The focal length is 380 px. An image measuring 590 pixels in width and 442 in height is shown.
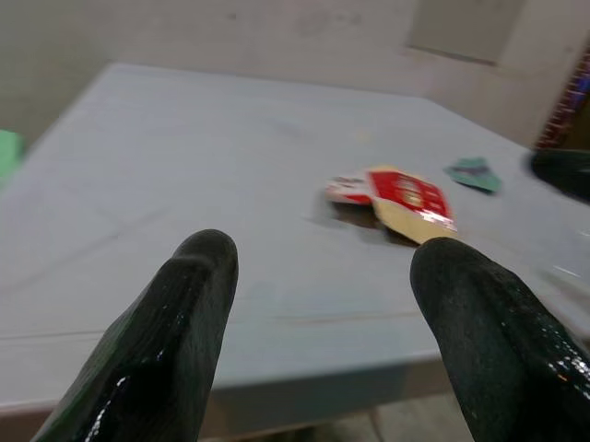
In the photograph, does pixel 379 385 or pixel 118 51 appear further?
pixel 118 51

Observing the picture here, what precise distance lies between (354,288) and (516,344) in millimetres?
180

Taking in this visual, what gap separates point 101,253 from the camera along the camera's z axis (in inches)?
8.93

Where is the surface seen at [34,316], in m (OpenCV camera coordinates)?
(-0.130, 0.046, 0.179)

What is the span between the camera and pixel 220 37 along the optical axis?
834 mm

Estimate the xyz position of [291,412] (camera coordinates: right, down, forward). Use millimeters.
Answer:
(-5, 98, 191)

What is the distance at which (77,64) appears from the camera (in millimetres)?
877

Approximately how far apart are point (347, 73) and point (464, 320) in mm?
901

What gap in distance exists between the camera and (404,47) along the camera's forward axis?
2.929ft

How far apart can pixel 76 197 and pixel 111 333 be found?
255 mm

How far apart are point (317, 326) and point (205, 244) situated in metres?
0.13

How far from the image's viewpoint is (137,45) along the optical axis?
2.816 ft

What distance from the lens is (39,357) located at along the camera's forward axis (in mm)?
160

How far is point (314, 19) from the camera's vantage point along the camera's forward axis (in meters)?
0.84

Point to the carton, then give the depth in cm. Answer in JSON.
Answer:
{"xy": [400, 198], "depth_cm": 32.3}

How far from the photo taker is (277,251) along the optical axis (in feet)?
0.85

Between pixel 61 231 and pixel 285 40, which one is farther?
pixel 285 40
